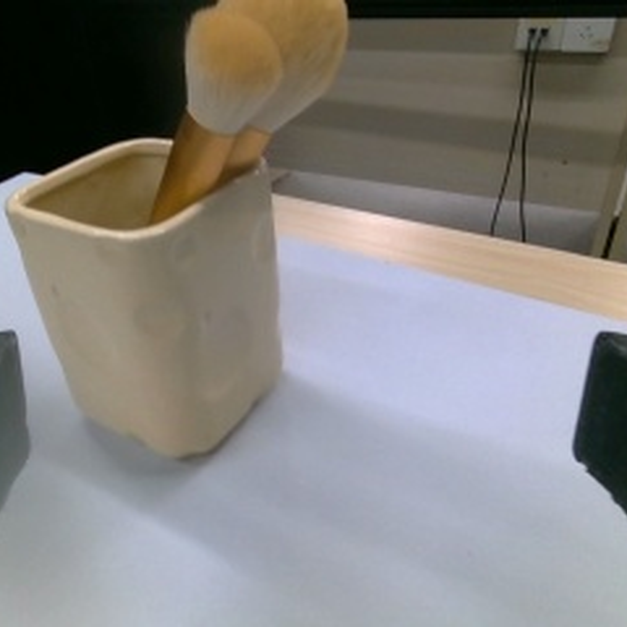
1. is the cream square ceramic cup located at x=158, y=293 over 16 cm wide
no
